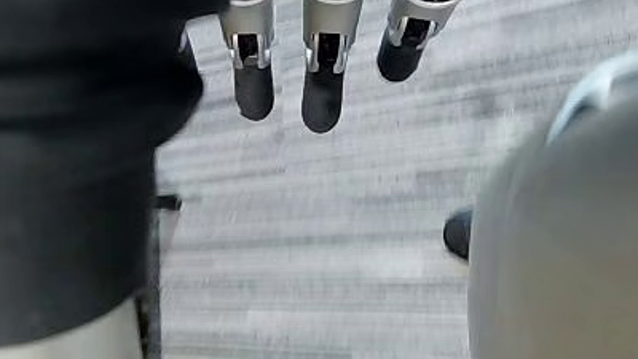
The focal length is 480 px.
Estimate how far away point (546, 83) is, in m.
0.515
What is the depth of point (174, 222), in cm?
73.1
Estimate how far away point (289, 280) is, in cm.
63.4
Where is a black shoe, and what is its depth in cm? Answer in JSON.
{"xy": [458, 224], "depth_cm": 53.7}
